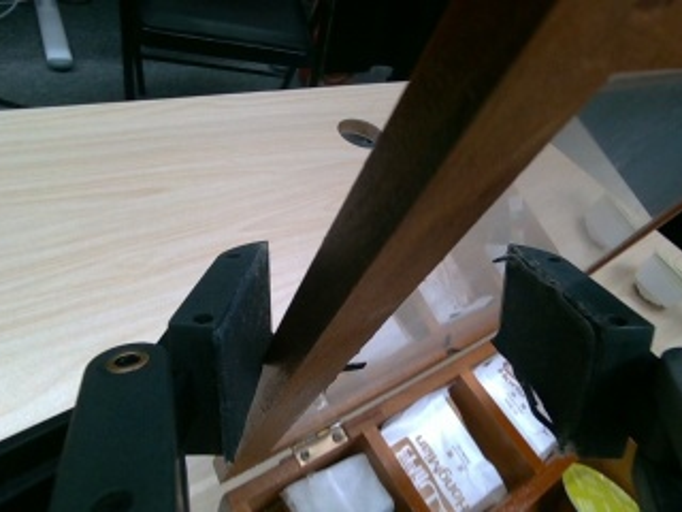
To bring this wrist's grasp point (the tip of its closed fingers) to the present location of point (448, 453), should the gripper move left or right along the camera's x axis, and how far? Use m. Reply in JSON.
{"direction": "right", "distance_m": 0.040}

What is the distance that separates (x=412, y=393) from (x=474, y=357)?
4.4 cm

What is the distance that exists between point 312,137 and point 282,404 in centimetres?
35.6

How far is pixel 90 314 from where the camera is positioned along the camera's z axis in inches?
10.24

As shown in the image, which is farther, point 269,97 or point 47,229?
point 269,97

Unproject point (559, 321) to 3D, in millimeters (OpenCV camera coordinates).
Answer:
(38, 11, 79)

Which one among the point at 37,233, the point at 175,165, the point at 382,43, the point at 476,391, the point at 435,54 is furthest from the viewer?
the point at 382,43

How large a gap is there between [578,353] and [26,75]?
170.0cm

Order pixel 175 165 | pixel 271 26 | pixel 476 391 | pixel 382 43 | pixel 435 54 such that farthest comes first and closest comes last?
1. pixel 382 43
2. pixel 271 26
3. pixel 175 165
4. pixel 476 391
5. pixel 435 54

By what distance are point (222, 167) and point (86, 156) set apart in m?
0.097

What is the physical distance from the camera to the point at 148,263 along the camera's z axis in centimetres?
29.3

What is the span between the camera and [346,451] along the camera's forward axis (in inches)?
8.09

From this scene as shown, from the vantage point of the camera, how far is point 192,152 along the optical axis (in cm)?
37.6

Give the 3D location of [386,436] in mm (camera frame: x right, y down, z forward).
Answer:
(22, 84, 216)

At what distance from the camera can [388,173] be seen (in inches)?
2.37

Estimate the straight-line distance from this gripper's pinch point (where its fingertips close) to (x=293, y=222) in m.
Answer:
0.245

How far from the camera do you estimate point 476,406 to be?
23.0cm

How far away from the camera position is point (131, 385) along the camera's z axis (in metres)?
0.063

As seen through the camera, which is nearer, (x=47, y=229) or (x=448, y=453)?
(x=448, y=453)

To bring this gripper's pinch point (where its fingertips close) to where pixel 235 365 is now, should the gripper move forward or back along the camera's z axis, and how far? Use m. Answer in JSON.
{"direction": "back", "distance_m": 0.036}

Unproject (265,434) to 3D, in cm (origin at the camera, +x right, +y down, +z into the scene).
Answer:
(-2.2, 5.3, 13.8)

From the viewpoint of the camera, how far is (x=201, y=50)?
1.007 m

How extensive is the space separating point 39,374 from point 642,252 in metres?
0.507

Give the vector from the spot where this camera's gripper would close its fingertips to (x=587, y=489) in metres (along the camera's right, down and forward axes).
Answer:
(0.105, 0.103, 0.102)

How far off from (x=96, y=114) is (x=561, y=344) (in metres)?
0.402

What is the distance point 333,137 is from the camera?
1.461 feet

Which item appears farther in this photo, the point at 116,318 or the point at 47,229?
the point at 47,229
